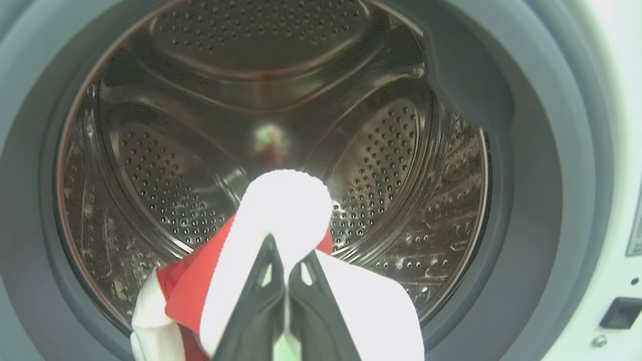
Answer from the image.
For the point at (568, 125) versus the point at (550, 344), closer to the camera is the point at (568, 125).
Seen from the camera, the point at (522, 159) lies at a depth of 17.7 centimeters.
Measured from the camera, the point at (559, 218) sits behind the point at (3, 67) by 5.8 centimeters.
Seen from the camera, the point at (544, 216) lies at a depth of 17.5 centimeters.
The camera depth at the point at (518, 185) is 18.9 centimeters.
